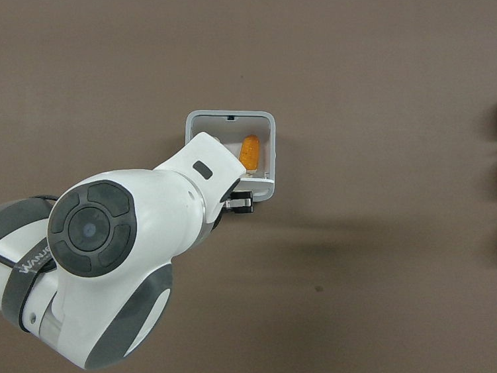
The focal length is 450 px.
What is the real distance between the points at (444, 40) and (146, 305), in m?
0.820
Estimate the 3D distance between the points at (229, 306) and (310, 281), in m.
0.160
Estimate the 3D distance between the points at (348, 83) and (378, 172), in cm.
18.6
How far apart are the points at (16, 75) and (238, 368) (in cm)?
70.3
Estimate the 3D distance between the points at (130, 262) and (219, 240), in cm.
52.6
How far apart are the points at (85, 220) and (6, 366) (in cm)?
65.6
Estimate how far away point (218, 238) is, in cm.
85.8
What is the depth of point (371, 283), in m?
0.853
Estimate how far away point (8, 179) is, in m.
0.861
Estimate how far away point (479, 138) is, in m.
0.890
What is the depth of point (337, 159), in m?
0.885
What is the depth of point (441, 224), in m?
0.862
